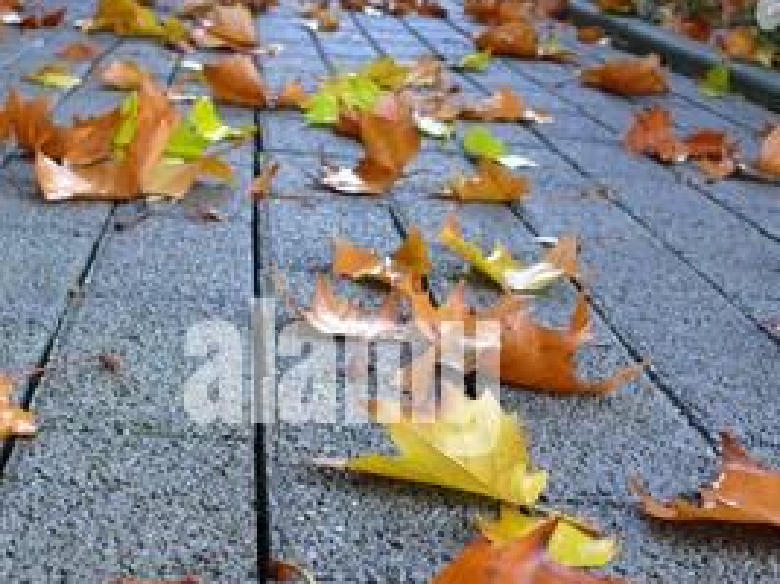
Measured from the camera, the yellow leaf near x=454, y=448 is 0.704 metres away.
